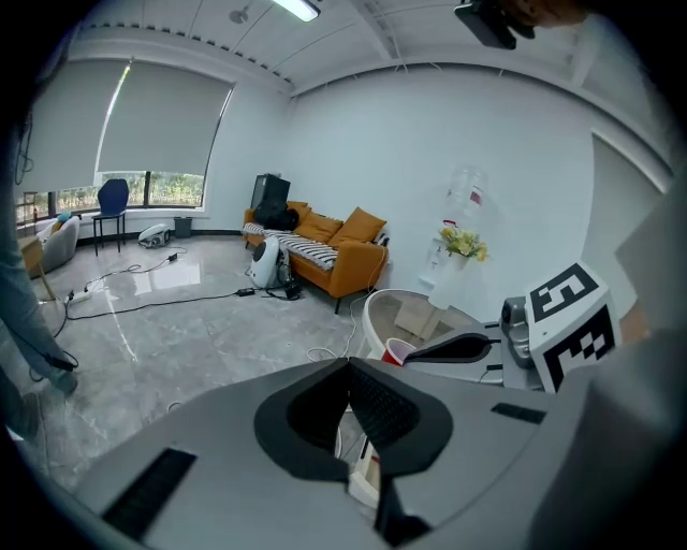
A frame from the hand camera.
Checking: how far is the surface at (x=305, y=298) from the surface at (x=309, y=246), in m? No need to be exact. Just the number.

0.45

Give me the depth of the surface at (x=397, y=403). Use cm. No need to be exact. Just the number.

7

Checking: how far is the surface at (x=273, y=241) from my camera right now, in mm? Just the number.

1203

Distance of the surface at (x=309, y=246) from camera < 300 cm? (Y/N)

Y.

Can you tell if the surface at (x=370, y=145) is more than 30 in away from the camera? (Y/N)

Y.

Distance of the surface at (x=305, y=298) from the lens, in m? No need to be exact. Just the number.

1.29

